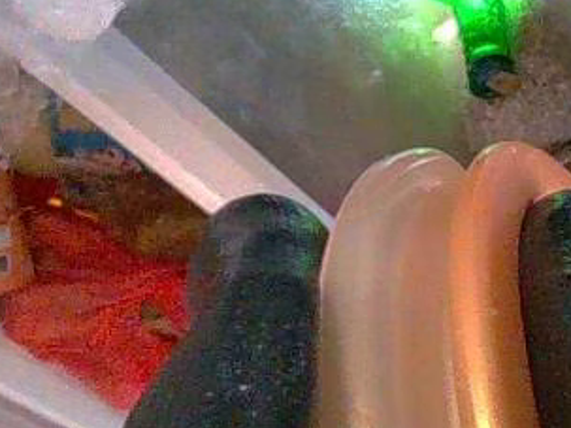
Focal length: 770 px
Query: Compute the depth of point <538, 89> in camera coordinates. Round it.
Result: 19 inches
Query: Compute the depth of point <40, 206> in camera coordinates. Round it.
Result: 19 inches
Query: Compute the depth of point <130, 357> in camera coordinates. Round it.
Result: 17 inches
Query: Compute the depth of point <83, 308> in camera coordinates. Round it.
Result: 18 inches
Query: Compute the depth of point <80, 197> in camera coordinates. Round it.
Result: 19 inches
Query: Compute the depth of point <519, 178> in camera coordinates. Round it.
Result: 4 inches
